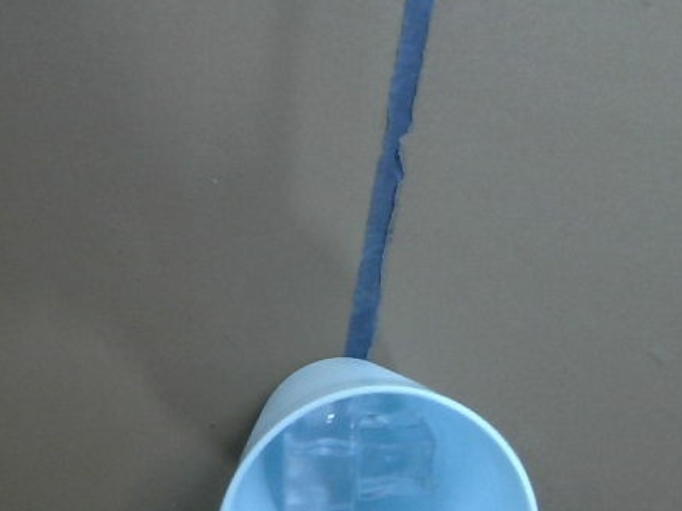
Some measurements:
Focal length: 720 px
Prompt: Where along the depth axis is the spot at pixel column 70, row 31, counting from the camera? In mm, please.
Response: 234 mm

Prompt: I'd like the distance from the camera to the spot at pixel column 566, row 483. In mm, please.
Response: 265 mm

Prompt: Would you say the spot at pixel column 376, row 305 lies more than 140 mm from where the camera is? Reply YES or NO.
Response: YES

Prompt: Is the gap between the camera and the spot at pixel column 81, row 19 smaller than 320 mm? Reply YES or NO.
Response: YES

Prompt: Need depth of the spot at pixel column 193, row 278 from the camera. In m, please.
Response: 0.244 m

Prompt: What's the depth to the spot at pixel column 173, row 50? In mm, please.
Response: 238 mm

